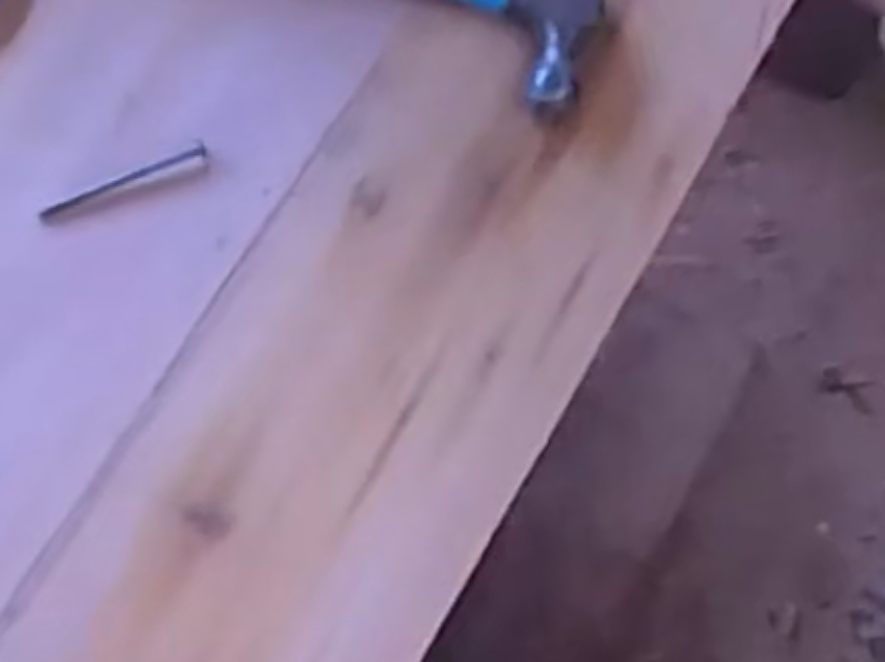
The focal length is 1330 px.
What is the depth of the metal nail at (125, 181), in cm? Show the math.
Endpoints: (40, 222), (209, 151)
True size ~ 7.4 cm
Apparent size = sqrt((209 - 40)**2 + (222 - 151)**2) = 183 px
Depth = focal length * true size / apparent size = 1330 * 7.4 / 183 = 53.8 cm
